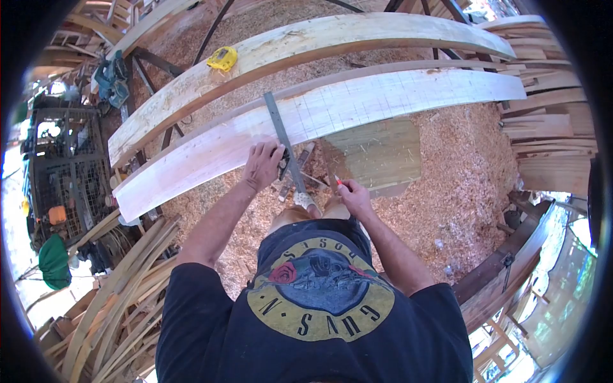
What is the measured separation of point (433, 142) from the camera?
1.240 m

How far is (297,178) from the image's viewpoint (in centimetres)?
53.8

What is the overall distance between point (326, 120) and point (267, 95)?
0.590 ft

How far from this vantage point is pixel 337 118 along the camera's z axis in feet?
1.643

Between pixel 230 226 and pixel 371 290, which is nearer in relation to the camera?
pixel 371 290

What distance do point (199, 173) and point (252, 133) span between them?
20.9 cm

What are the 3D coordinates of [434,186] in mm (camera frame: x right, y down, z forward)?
(1009, -121, 1265)

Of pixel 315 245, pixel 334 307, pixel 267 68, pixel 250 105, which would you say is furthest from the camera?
pixel 250 105

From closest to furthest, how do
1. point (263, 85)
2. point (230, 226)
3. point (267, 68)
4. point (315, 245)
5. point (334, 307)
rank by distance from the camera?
point (334, 307)
point (315, 245)
point (230, 226)
point (267, 68)
point (263, 85)

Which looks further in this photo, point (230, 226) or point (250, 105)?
point (250, 105)

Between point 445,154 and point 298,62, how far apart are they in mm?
1370

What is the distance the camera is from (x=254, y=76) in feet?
1.597

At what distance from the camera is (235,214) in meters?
0.436

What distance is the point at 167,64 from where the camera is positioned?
0.791 meters

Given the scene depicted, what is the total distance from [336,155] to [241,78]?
0.435m

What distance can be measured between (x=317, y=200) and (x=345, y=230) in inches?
32.76

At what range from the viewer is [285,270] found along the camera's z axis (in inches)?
12.59

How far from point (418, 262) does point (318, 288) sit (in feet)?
0.853

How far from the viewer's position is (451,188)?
4.040 ft

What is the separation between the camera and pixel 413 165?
2.346 feet

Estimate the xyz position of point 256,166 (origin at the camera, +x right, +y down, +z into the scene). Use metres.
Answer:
(-0.116, -0.089, 0.485)

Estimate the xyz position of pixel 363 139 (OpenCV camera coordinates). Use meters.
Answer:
(0.234, -0.240, 0.704)

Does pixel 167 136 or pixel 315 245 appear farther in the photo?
pixel 167 136
